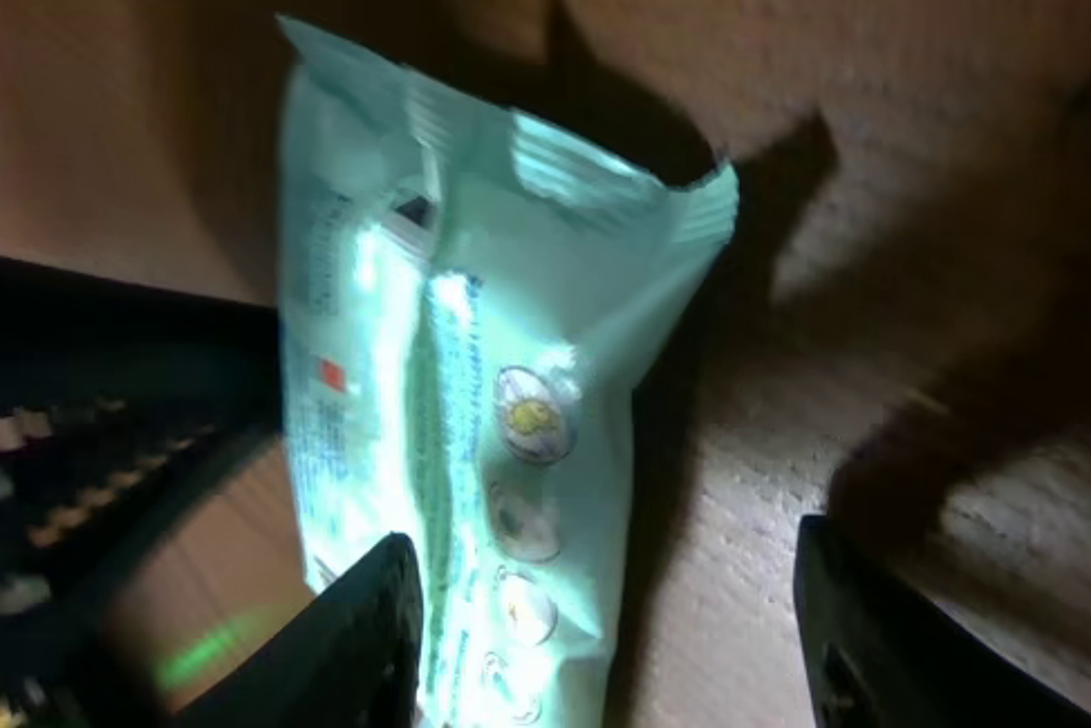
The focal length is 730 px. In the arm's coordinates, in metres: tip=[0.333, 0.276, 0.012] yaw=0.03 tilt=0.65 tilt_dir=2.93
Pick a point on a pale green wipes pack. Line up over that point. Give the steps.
Pale green wipes pack: pixel (498, 258)
Going straight down, the gripper lands at: (679, 512)
Offset right in the picture ≈ -0.025 m
Offset up in the picture ≈ 0.039 m
Picture right, in the arm's axes = (cos(yaw), sin(yaw)) = (cos(0.03), sin(0.03)) = (1.000, 0.030)
Picture up, in the arm's axes = (-sin(yaw), cos(yaw)) = (-0.030, 1.000)
Move = offset right × picture right + offset up × picture up = -0.025 × (1.000, 0.030) + 0.039 × (-0.030, 1.000) = (-0.026, 0.038) m
New position = tip + move = (0.333, 0.276) + (-0.026, 0.038) = (0.307, 0.314) m
Distance to move = √((-0.026)² + 0.038²) = 0.046 m
Lined up already (within 0.02 m)? 0.046 ≥ 0.02, so no
